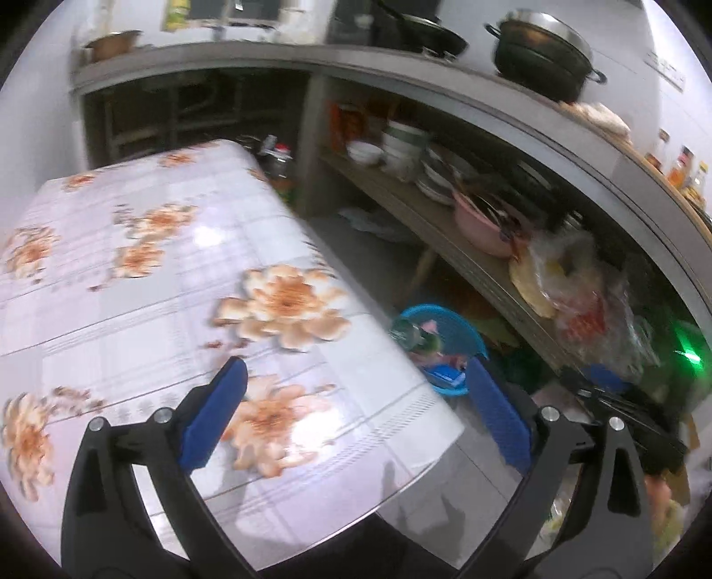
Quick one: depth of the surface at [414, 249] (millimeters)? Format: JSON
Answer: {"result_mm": 1236}
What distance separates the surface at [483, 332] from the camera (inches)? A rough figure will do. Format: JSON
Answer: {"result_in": 31}
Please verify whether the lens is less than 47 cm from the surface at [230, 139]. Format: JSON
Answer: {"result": false}
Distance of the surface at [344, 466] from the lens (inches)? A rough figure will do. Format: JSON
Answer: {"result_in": 7}
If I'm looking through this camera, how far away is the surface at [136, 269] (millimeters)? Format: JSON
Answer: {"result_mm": 243}
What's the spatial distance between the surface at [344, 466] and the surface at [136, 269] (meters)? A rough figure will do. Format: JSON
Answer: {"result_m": 0.30}
